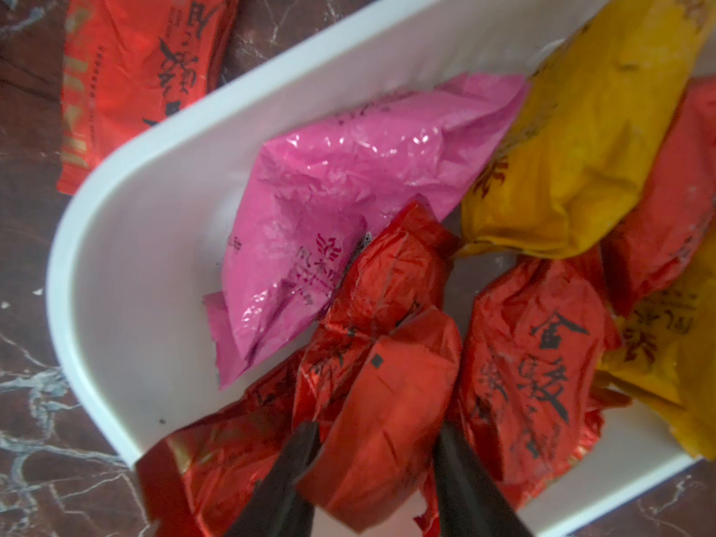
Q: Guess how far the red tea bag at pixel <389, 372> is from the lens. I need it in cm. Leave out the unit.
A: 8
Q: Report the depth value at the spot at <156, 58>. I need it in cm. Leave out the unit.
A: 12
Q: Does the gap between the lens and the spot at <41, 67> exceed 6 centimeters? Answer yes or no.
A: yes
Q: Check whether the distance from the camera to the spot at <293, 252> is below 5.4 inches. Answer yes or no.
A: yes
